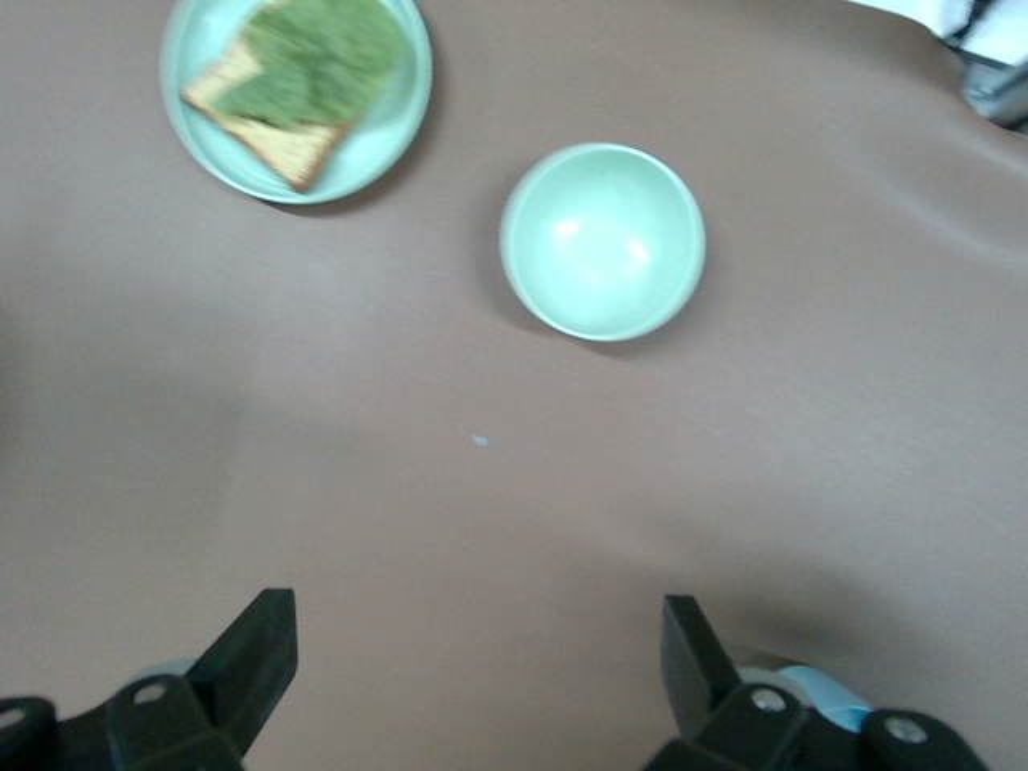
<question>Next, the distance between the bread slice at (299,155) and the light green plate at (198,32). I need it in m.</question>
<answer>0.129 m</answer>
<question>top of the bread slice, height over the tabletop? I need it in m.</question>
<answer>0.027 m</answer>
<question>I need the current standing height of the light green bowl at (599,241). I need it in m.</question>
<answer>0.051 m</answer>
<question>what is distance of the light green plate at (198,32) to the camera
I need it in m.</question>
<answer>0.474 m</answer>
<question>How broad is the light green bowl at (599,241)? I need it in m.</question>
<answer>0.140 m</answer>
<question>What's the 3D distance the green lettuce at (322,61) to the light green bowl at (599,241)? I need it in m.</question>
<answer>0.244 m</answer>
